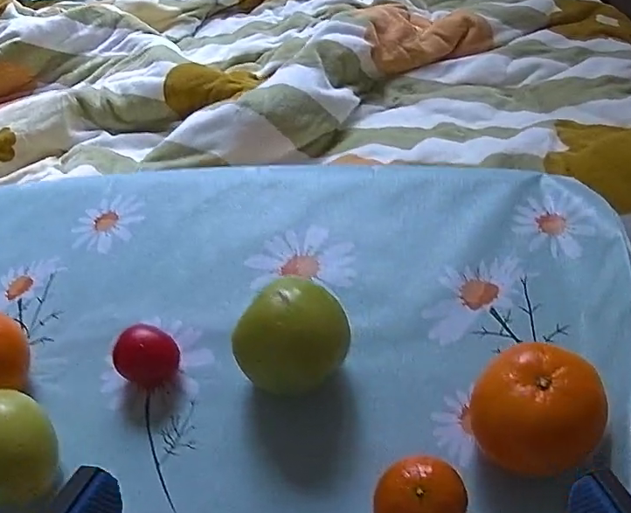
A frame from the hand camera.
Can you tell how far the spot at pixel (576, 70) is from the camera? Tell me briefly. Roughly 28.2 inches from the viewpoint.
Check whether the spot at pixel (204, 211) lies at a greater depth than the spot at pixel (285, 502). Yes
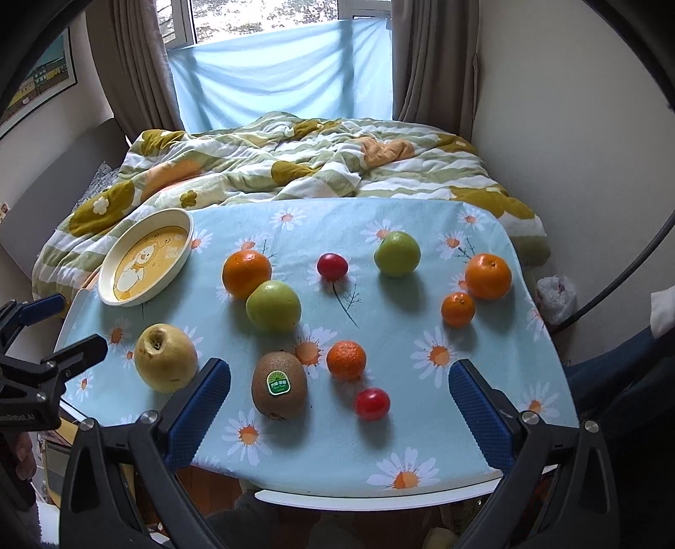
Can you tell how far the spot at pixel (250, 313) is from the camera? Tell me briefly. Roughly 9.6 inches from the viewpoint.
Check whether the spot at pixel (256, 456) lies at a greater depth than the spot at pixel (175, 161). No
